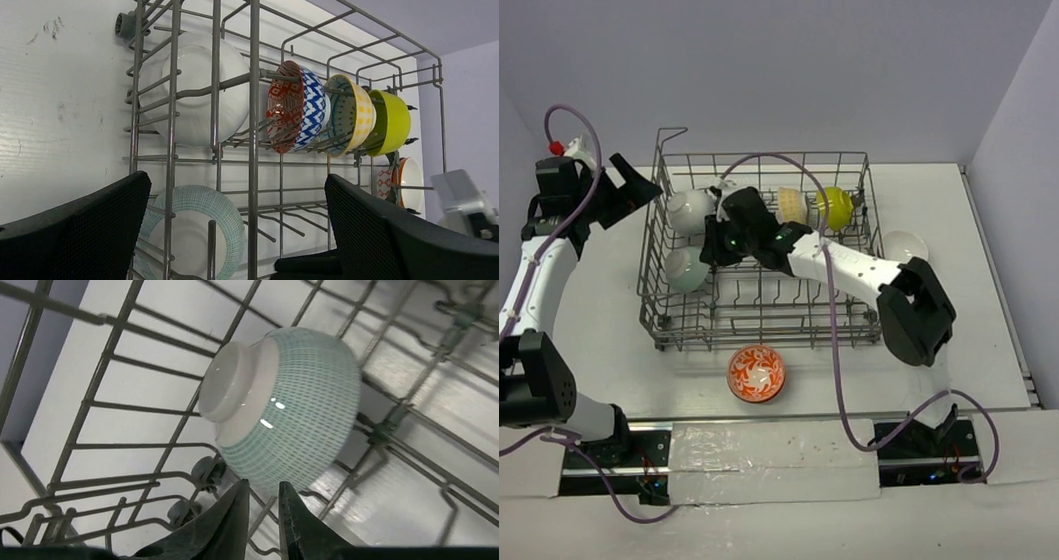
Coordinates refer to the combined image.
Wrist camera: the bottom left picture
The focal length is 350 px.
Query: Estimate the distance from the camera to the fine green grid at (285, 412).
Result: ~0.178 m
Query: I'd like to know the width of the fine green grid at (285, 412).
Result: ~0.087 m
